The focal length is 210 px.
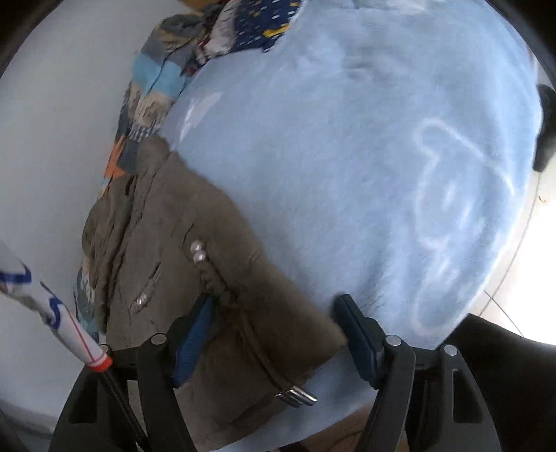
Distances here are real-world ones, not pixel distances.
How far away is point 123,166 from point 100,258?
0.438 m

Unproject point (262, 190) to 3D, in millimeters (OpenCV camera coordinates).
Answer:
(-9, -38, 160)

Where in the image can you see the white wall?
[52, 139]

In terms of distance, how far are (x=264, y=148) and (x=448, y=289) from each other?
0.555 feet

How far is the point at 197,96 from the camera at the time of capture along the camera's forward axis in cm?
40.1

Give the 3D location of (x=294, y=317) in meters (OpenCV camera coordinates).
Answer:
(0.010, 0.037, 0.097)

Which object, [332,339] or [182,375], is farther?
[332,339]

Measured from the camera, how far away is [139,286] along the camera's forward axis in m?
0.214

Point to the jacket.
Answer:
(195, 243)

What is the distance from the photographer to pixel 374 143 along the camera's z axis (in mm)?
112

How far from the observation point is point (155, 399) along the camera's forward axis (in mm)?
42

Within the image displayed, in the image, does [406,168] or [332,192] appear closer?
[406,168]

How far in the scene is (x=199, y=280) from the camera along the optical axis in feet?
0.469

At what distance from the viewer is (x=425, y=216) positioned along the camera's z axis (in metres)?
0.093

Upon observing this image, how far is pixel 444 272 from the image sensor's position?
0.276 ft

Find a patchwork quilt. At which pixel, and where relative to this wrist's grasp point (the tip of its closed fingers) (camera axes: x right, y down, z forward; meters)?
(163,77), offset (-0.379, -0.595, 0.370)

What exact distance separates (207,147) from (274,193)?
0.160m

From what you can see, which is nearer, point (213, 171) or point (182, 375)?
point (182, 375)

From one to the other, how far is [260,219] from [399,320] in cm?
11.2

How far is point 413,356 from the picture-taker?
5.7cm
